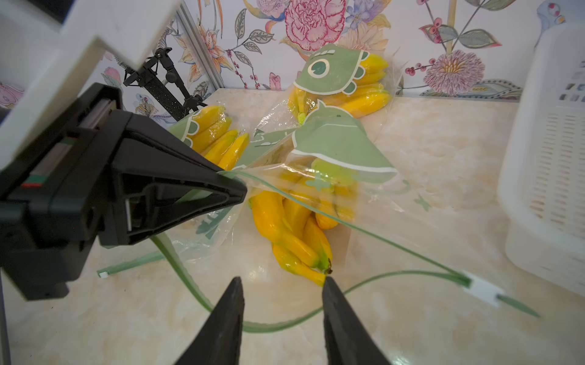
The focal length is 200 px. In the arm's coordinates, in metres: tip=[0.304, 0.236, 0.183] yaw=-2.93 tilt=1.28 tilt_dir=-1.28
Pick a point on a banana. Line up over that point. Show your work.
Banana: at (289, 261)
Going straight down, the gripper lands at: (331, 351)
Error right in the image ≈ -0.024 m
Error up in the image ≈ 0.056 m
Image right, in the arm's axes = (cos(yaw), sin(yaw)) = (cos(-2.93), sin(-2.93)) = (-0.978, -0.210)
Image up, in the arm's axes = (-sin(yaw), cos(yaw)) = (0.210, -0.978)
Move = error right × image right + error up × image up = -0.024 × (-0.978, -0.210) + 0.056 × (0.210, -0.978) = (0.035, -0.050) m
New position = tip + move = (0.304, 0.236) + (0.035, -0.050) = (0.339, 0.186) m
Distance to move = √(0.035² + (-0.050)²) = 0.061 m
Lined up before the move (within 0.02 m)? 0.061 ≥ 0.02, so no
